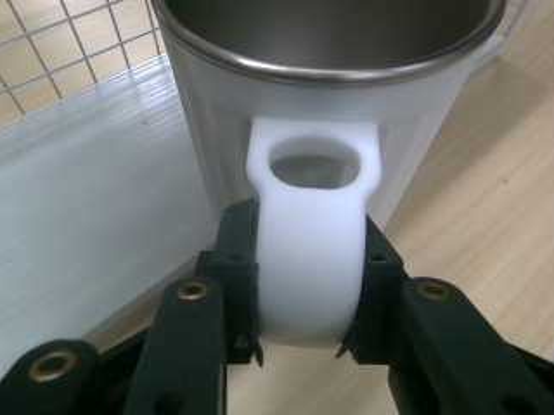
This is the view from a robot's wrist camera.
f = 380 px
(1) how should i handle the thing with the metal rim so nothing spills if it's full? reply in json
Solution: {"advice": ["grip the handle firmly", "keep it upright", "move it slowly", "set it down on a flat surface"]}
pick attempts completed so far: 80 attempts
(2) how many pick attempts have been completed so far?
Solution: 80 attempts have been completed so far.
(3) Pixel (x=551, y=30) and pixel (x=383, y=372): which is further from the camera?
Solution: pixel (x=551, y=30)
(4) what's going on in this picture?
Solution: a dark two-fingered gripper is holding a white mug by its handle, with a wire grid and a light wood surface around it.
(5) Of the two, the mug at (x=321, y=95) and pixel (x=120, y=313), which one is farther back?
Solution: pixel (x=120, y=313)
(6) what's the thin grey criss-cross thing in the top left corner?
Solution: it's a wire grid, like part of a rack or basket.
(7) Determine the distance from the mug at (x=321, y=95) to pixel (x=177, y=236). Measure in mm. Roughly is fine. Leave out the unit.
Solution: 125
